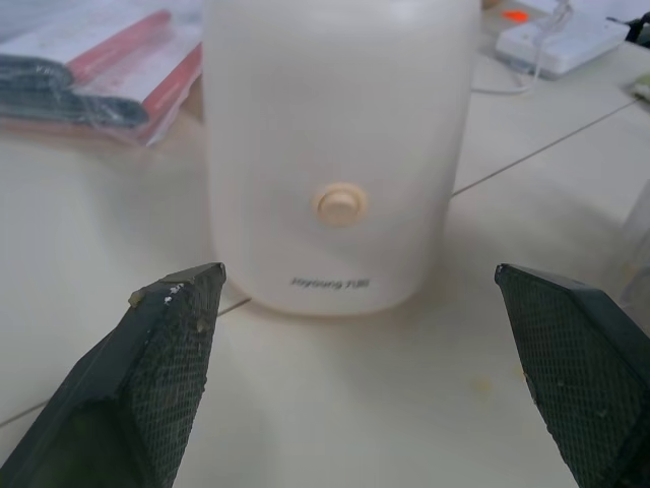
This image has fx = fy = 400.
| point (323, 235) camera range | 7.2in. |
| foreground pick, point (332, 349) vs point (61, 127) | Point (332, 349). |
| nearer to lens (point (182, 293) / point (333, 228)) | Point (182, 293). |
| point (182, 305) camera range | 2.9in. |
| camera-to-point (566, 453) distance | 2.8in. |
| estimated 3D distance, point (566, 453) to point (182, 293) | 3.0in. |
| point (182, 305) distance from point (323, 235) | 4.5in. |
